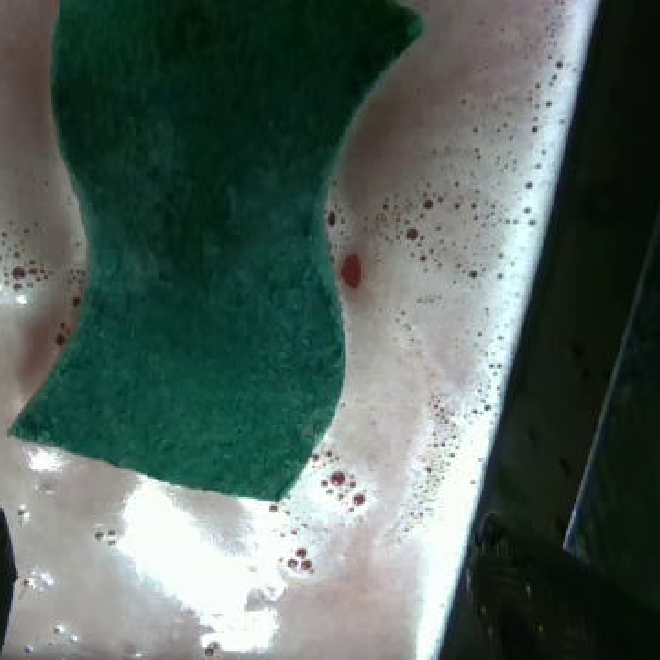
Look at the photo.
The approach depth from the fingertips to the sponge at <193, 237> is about 4.7 cm.
